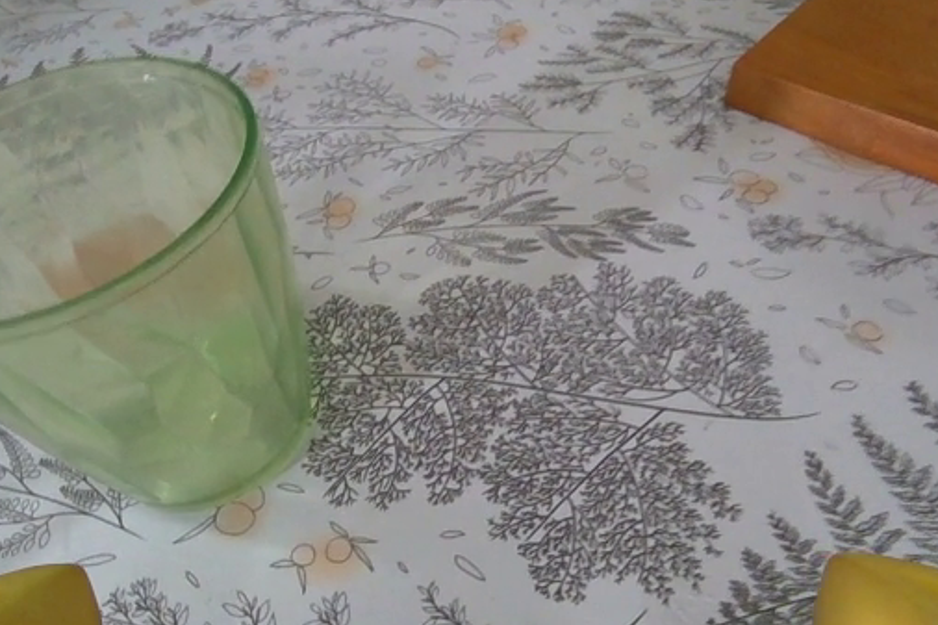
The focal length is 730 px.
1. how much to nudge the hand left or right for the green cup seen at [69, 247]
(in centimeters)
My estimate is 9.6 cm to the left.
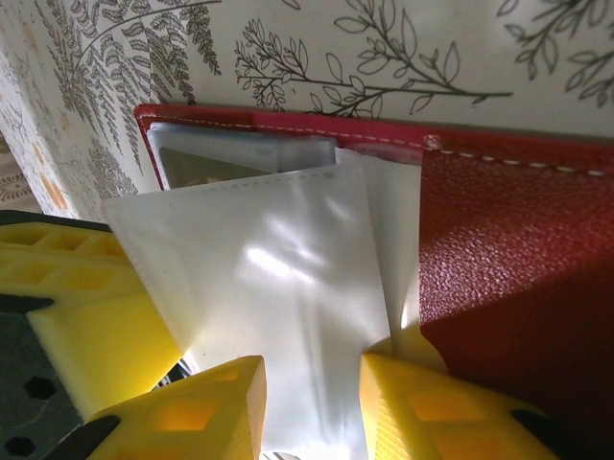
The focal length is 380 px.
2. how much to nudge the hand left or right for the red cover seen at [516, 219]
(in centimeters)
My estimate is 2.8 cm to the right.
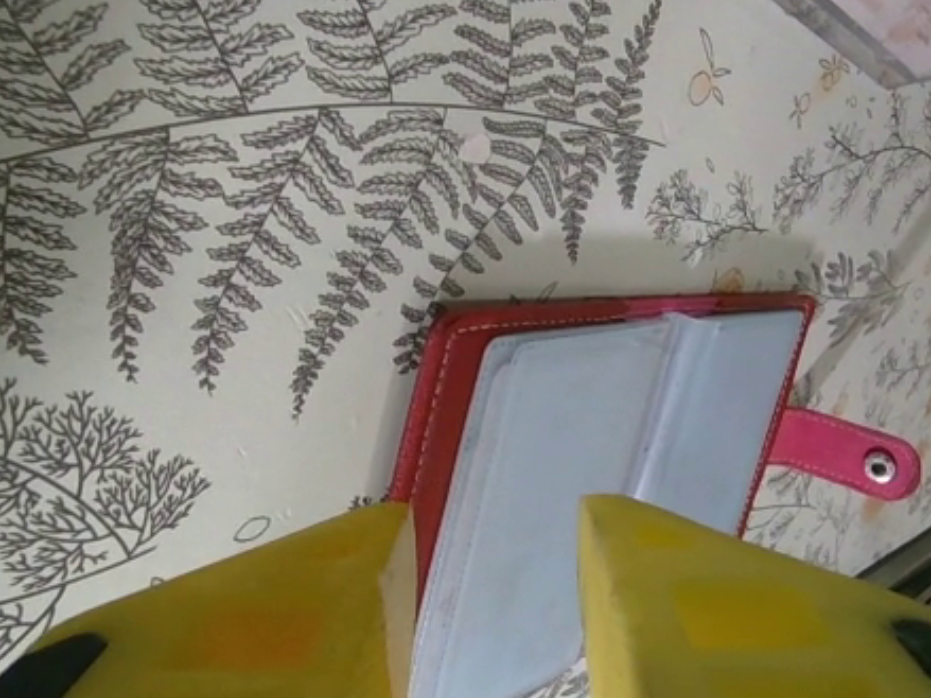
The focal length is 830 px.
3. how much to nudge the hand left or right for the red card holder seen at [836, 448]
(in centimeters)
My estimate is 11.5 cm to the right.
